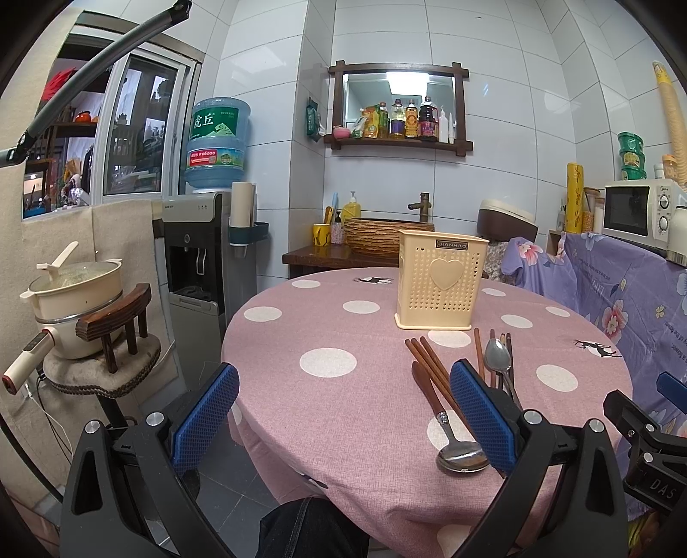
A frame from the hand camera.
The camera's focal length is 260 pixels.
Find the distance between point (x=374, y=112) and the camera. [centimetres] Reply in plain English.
The estimated depth of point (x=374, y=112) from the camera is 110.8 cm.
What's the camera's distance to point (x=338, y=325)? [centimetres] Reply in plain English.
The depth of point (x=338, y=325) is 42.6 cm.
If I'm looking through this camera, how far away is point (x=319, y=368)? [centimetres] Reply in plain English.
From the viewpoint of this photo, point (x=319, y=368) is 30.6 cm away.
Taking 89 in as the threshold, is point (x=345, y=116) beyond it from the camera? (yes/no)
no
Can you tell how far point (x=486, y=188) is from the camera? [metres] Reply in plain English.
The distance from the camera to point (x=486, y=188) is 1.149 m.
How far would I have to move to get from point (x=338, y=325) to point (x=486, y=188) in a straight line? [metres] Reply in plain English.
As the crow flies, point (x=338, y=325) to point (x=486, y=188) is 1.185 m.
